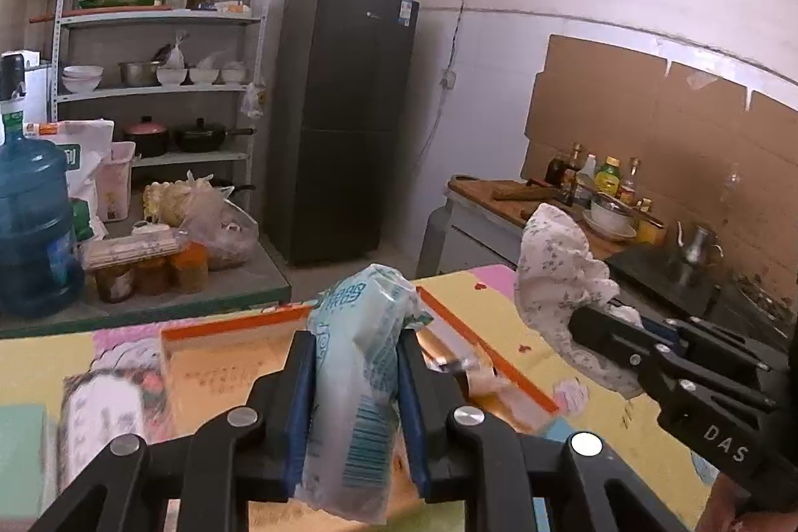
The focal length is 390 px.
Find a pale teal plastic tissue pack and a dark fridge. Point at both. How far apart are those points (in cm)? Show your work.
Pale teal plastic tissue pack: at (361, 370), depth ≈ 10.0 cm
Dark fridge: at (342, 115), depth ≈ 183.6 cm
Gap in the image plane ≈ 64.9 cm
Depth gap = 183.6 − 10.0 = 173.6 cm
Distance = √(gap in the image plane² + depth gap²) = √(64.9² + 173.6²) = 185.3 cm
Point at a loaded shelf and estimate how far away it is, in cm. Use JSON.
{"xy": [158, 90], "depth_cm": 149.6}
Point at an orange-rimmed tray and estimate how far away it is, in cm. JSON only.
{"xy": [234, 328], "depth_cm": 35.7}
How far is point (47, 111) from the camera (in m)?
1.23
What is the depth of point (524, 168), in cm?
158.2
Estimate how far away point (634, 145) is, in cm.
112.1
